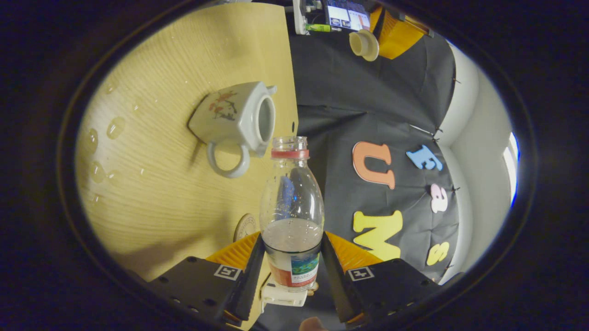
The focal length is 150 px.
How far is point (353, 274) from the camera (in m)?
0.06
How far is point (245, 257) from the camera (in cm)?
8.8
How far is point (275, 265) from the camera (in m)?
0.12
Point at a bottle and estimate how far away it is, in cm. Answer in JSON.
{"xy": [291, 206], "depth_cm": 10.5}
